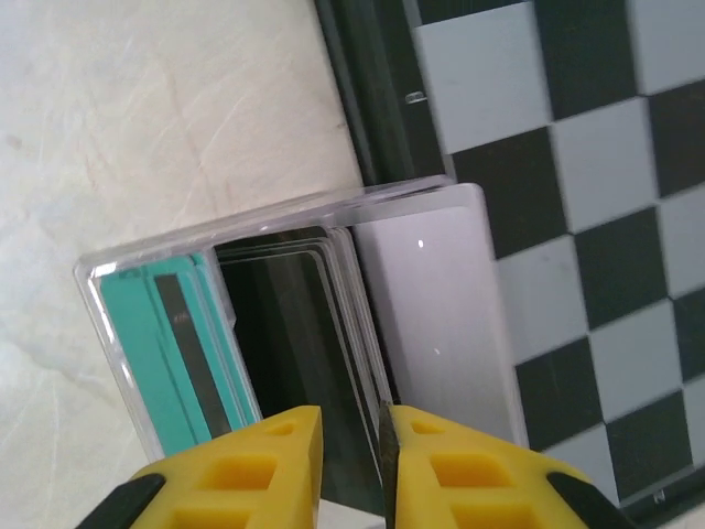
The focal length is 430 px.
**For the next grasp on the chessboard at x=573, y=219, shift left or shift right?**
Right.

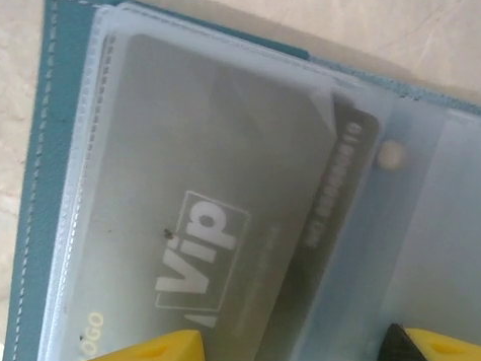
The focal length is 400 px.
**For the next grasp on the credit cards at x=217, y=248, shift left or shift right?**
Left.

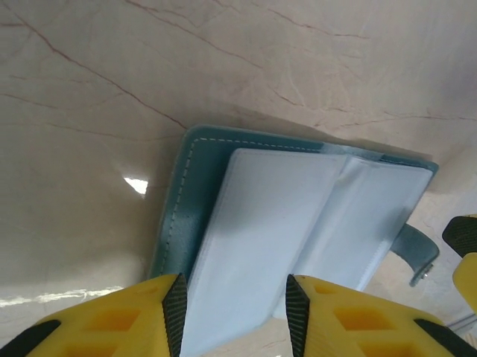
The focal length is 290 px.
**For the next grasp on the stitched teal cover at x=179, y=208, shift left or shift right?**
Left.

